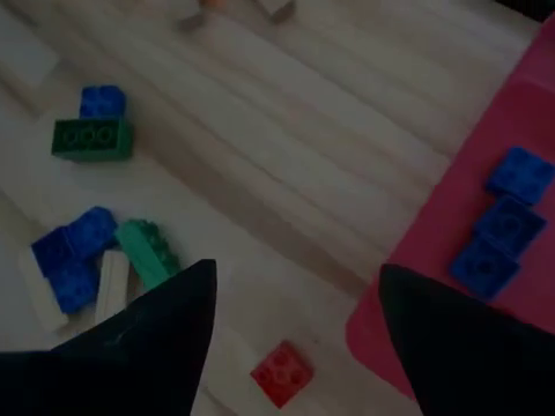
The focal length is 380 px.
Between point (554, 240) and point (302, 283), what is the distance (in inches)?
7.20

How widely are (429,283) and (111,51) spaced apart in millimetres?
369

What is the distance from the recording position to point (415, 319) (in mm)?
87

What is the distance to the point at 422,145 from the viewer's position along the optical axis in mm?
298

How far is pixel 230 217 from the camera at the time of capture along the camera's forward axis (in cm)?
30.8

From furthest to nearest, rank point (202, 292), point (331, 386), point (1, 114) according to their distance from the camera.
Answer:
point (1, 114), point (331, 386), point (202, 292)

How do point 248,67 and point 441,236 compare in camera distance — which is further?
point 248,67

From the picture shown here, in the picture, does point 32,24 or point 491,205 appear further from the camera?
point 32,24

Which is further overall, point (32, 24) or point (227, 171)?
point (32, 24)

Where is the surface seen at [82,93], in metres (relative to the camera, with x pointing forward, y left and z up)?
(0.327, 0.172, 0.102)

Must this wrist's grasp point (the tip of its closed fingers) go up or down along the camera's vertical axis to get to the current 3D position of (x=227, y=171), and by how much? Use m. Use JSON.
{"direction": "up", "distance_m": 0.049}

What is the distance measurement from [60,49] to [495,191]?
1.339 ft

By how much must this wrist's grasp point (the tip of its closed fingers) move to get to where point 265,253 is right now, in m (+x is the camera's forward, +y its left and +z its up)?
(0.190, 0.017, -0.017)

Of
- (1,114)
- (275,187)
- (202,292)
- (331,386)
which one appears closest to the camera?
(202,292)

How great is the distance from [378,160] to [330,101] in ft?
0.211

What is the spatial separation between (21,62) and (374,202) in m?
0.368

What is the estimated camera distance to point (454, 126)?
29.7 cm

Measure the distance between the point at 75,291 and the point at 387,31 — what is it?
1.096 feet

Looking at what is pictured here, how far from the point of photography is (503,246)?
0.252 metres

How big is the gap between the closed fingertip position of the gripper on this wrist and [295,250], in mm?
188

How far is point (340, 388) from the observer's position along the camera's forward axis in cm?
27.3

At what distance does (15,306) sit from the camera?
0.320 m

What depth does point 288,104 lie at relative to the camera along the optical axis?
32.0 cm

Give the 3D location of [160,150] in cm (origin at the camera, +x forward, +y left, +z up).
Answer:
(32.8, 10.3, 5.0)

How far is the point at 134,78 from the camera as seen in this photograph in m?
0.346

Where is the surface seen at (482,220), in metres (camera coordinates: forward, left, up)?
(0.256, -0.138, -0.008)

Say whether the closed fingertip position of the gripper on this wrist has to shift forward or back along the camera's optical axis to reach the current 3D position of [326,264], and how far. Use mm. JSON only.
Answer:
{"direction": "forward", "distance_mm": 182}
